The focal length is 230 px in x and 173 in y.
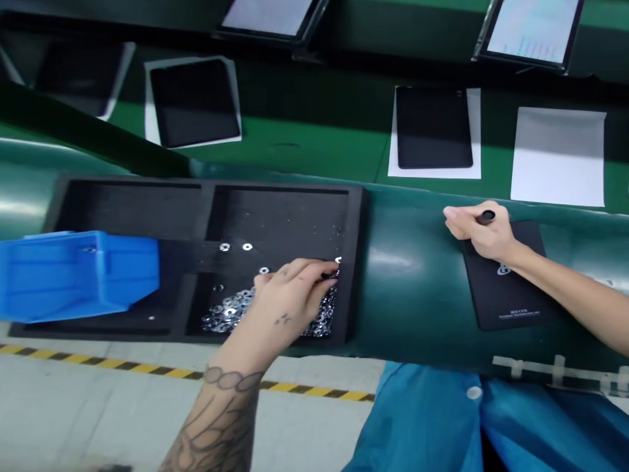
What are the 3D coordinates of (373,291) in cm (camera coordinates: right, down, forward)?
(7.7, 11.0, 35.0)

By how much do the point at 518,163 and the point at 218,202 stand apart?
0.482 m

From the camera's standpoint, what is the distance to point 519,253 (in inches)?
7.94

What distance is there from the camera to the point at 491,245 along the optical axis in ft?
0.638

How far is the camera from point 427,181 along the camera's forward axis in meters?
0.341

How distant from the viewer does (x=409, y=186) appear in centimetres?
34.7

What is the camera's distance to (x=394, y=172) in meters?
0.368

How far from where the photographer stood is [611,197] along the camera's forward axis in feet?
0.651

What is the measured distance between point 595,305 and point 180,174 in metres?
0.605

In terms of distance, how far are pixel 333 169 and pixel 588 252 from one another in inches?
17.66

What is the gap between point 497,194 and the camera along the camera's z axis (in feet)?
0.930

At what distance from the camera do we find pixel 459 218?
20.1 centimetres

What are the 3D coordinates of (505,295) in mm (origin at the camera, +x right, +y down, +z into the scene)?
(251, 118, 253)

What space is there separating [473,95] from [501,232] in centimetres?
36.0

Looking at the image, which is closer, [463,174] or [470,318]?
[470,318]

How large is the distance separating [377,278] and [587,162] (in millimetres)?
435

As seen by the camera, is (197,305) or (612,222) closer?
(612,222)

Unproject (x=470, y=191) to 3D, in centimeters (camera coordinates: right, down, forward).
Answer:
(22.3, -9.6, 30.2)

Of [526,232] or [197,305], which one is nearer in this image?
[526,232]

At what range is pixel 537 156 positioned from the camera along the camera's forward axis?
0.869ft

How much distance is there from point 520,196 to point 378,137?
288 millimetres
